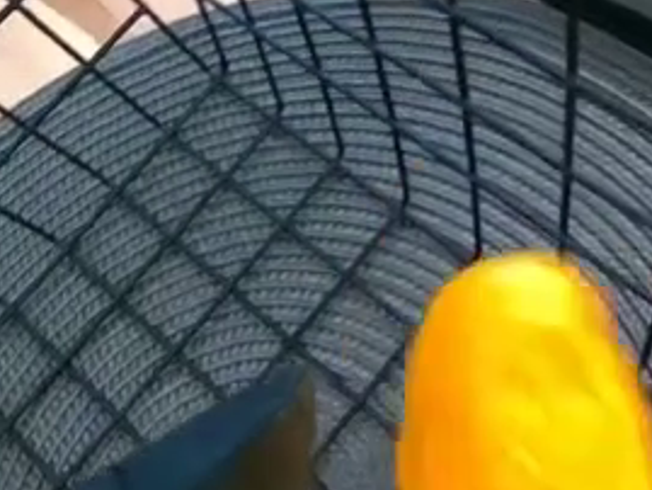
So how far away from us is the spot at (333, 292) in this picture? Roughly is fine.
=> 10 inches
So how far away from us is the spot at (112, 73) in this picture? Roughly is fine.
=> 12 inches
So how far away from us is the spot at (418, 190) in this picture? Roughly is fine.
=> 10 inches
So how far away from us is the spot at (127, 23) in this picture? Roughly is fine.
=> 11 inches
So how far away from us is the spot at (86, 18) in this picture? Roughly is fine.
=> 13 inches
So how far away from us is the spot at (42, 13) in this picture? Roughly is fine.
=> 13 inches
